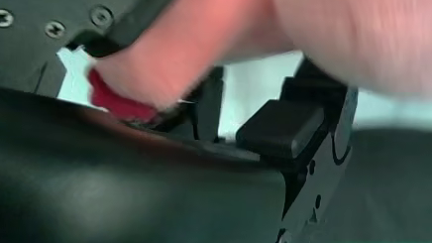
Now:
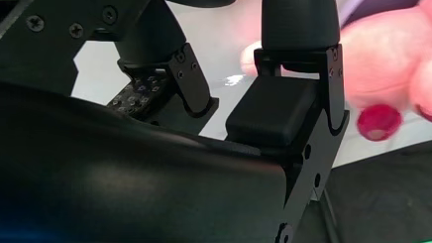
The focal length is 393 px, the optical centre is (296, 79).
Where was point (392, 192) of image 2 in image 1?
[351, 185]
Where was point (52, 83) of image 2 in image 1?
on the gripper
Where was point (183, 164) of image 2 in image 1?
on the gripper
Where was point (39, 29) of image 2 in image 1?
on the gripper
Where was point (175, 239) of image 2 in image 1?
on the gripper
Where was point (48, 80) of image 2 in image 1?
on the gripper
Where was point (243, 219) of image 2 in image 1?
on the gripper
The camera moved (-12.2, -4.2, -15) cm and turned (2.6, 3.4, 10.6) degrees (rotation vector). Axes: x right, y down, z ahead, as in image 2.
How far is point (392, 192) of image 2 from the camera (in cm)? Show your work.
Same point in image 1: (351, 185)
Lens distortion: small
With the camera's turn undone = (351, 185) rotated by (-2.6, -3.4, -10.6) degrees = (348, 193)
Parallax in x = 348 - 392 = -44 px
Pixels from centre = 348 - 296 = 52 px
Depth = (focal length · move right - pixels from centre · move ahead) / parallax = (393 · (-12.2) - 52 · (-15)) / (-44) = (-4794.6 - (-780)) / (-44) = -4014.6 / (-44) = 91.2 cm
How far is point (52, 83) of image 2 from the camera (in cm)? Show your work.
Same point in image 1: it moves with the camera, so can't triangulate
Depth by eye ≈ 6.8 cm
